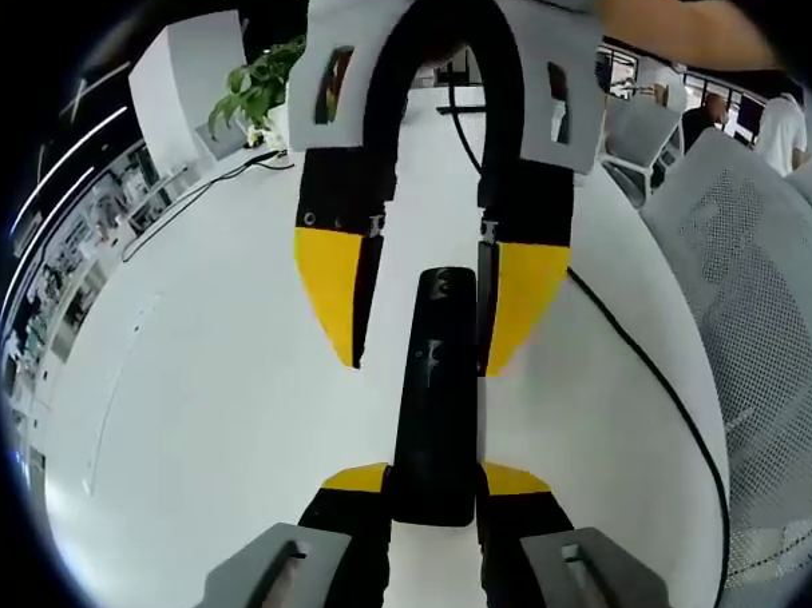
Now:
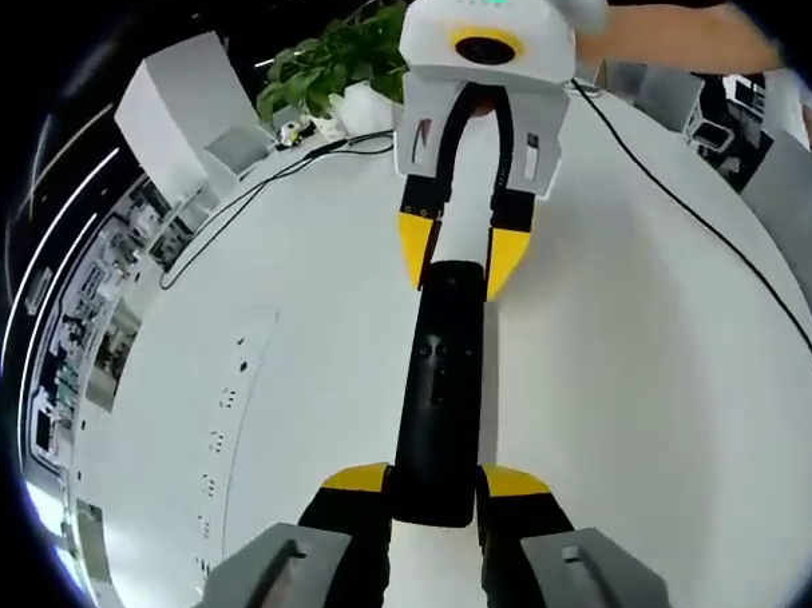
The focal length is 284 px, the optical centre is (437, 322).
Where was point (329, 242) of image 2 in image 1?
[210, 245]
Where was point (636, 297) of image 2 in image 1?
hidden
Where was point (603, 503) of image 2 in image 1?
[242, 471]
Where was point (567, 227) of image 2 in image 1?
hidden
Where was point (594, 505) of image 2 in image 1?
[236, 469]
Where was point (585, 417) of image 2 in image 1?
[253, 398]
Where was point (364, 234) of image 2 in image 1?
[227, 241]
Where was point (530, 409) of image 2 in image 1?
[228, 380]
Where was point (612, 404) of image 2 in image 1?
[274, 395]
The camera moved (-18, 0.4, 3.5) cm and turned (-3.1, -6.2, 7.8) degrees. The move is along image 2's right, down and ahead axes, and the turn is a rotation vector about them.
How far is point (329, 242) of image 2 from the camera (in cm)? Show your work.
Match in image 1: (210, 245)
Lens distortion: too large to triangulate
Depth by eye ≈ 28.2 cm
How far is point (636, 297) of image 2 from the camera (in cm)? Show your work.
Match in image 1: hidden, so can't triangulate
Depth by eye ≈ 16.3 cm
